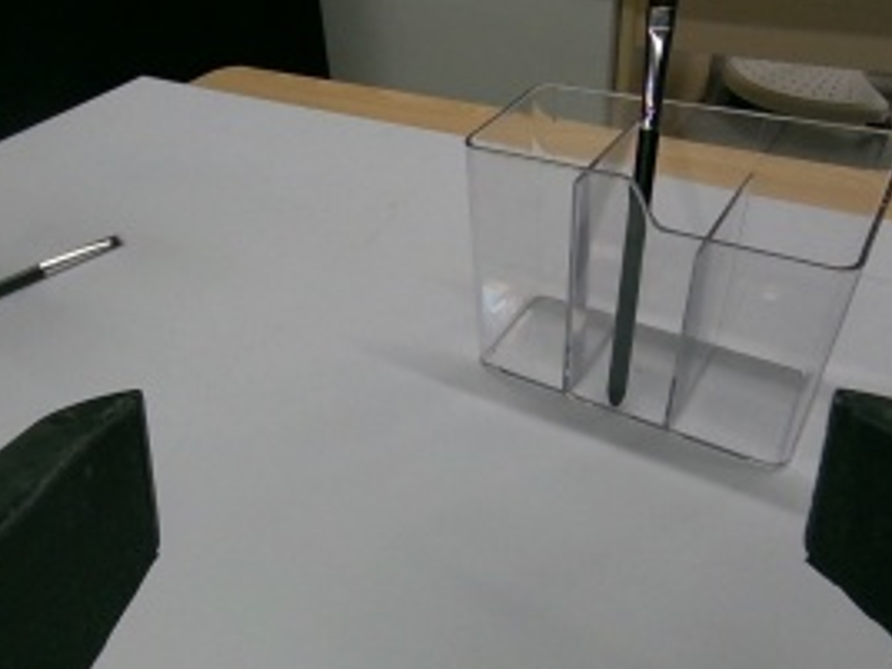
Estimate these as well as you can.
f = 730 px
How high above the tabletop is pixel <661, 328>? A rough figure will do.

about 0.05 m

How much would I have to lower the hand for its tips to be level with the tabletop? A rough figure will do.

about 0.13 m

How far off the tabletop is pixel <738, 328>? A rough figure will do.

about 0.06 m

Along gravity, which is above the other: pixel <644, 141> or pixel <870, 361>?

pixel <644, 141>

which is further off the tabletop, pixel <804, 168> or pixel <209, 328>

pixel <804, 168>

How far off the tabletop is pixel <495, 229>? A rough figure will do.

about 0.07 m

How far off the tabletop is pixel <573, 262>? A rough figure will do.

about 0.07 m

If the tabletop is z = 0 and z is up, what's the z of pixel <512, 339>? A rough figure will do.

about 0.02 m

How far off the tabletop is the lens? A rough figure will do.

about 0.21 m

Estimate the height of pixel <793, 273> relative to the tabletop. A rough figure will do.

about 0.08 m

